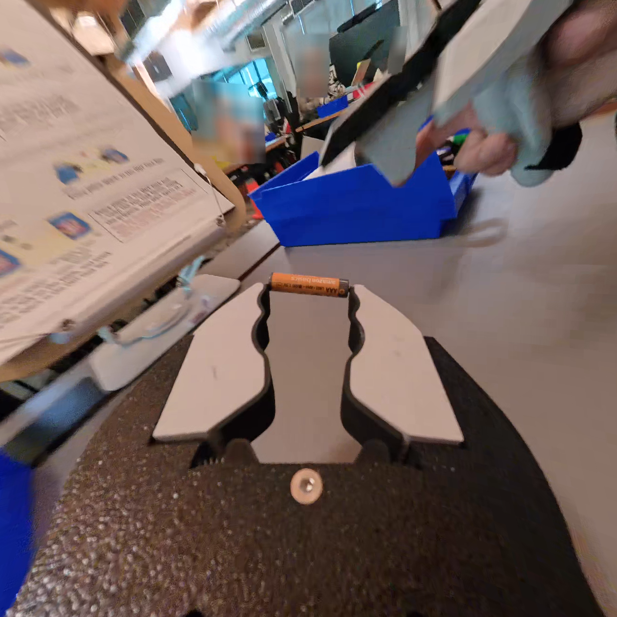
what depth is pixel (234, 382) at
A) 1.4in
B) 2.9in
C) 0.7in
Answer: B
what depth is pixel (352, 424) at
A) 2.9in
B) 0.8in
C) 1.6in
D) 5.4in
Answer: A
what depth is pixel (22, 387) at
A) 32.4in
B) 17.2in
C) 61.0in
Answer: B
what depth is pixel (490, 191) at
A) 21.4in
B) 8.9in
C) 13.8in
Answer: C
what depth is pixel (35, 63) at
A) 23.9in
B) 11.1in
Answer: B
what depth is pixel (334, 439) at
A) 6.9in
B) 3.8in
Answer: A
